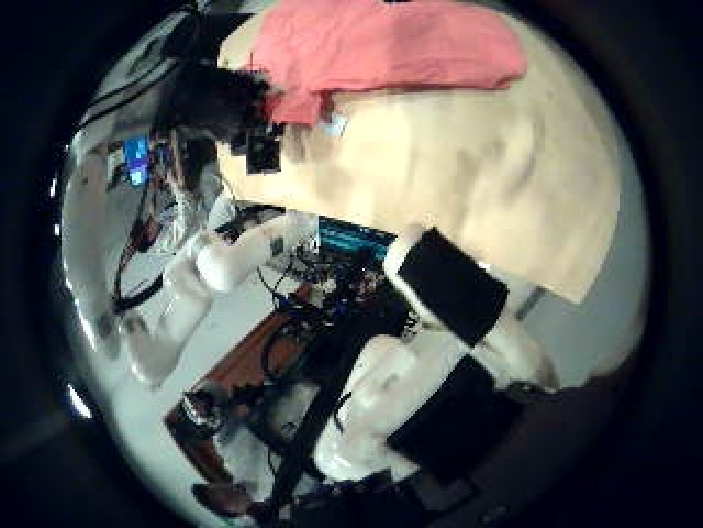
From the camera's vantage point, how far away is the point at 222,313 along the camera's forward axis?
61.87 inches

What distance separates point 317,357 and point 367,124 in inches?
30.68

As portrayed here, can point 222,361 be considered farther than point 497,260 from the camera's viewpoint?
Yes

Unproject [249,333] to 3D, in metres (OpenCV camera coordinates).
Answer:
(-0.955, 0.731, 1.417)

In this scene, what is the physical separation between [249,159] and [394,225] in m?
0.297

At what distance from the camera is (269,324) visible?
1538 mm

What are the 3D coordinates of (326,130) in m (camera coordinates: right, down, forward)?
(-0.040, -0.266, 0.288)

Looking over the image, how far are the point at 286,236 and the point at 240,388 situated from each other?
0.585m

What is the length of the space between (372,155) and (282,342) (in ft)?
5.676

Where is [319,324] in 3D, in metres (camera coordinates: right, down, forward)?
(-0.043, 0.106, 0.259)

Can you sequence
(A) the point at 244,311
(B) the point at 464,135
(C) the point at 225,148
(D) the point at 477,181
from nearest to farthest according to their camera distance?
(B) the point at 464,135 → (D) the point at 477,181 → (C) the point at 225,148 → (A) the point at 244,311

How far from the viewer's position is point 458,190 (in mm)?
233

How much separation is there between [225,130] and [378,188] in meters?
0.282

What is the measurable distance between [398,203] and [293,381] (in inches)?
27.41

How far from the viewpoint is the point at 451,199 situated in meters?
0.246

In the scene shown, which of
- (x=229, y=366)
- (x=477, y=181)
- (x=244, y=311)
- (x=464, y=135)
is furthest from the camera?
(x=244, y=311)

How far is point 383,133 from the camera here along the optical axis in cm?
24.4

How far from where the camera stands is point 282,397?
1.573 ft

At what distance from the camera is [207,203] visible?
1.106 m

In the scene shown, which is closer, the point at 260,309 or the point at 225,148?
the point at 225,148

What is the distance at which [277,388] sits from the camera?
503mm

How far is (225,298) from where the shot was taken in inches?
68.59

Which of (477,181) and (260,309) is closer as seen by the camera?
(477,181)
